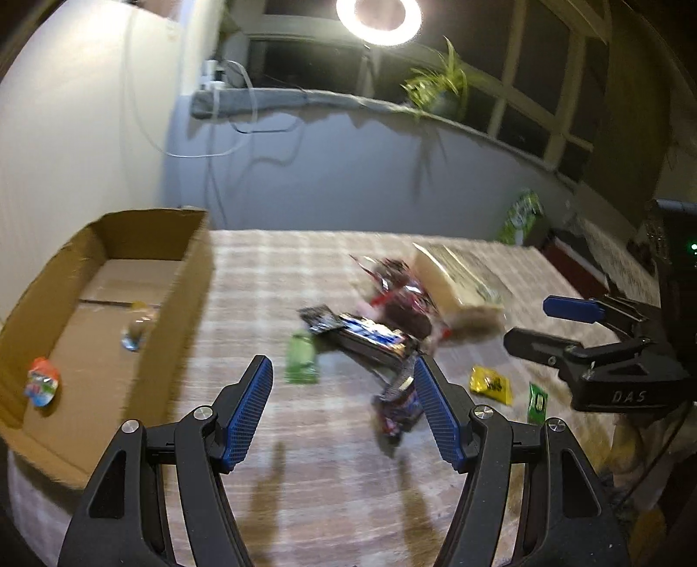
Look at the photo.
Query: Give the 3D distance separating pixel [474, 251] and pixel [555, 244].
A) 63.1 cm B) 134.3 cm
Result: A
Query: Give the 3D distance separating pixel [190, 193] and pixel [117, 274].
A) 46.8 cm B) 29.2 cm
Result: A
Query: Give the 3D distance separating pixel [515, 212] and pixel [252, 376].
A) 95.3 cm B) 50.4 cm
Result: A
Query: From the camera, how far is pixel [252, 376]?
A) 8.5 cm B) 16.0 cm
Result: A
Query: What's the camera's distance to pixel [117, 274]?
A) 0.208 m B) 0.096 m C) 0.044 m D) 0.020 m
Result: A
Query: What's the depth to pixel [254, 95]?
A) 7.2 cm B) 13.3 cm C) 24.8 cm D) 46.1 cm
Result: D
